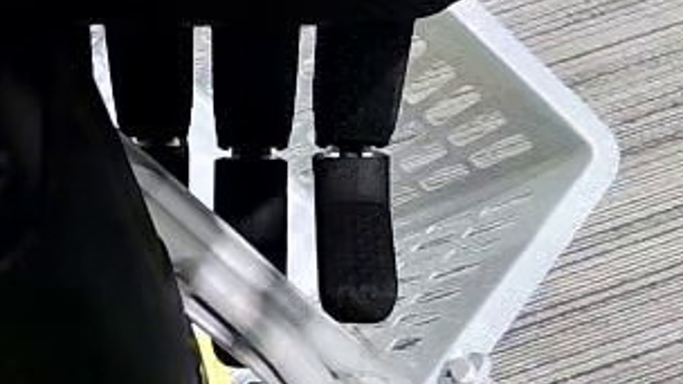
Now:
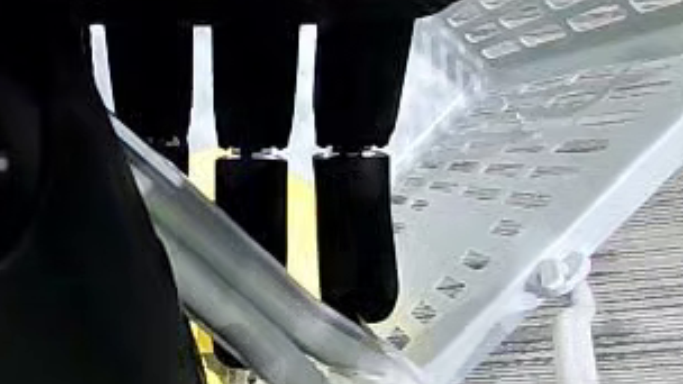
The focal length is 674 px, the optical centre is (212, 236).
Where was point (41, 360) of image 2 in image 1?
on the gripper
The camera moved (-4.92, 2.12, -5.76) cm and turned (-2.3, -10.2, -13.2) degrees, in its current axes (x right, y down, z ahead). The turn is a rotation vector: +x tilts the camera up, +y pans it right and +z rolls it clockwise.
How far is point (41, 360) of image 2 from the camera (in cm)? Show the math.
In image 1: it moves with the camera, so can't triangulate
Estimated depth ≈ 7.4 cm
